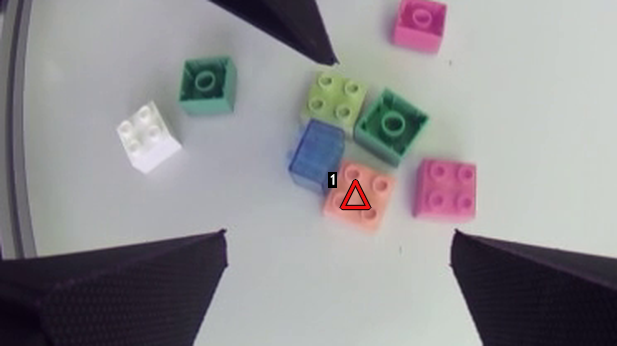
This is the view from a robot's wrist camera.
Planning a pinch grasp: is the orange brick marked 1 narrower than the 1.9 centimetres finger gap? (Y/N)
N
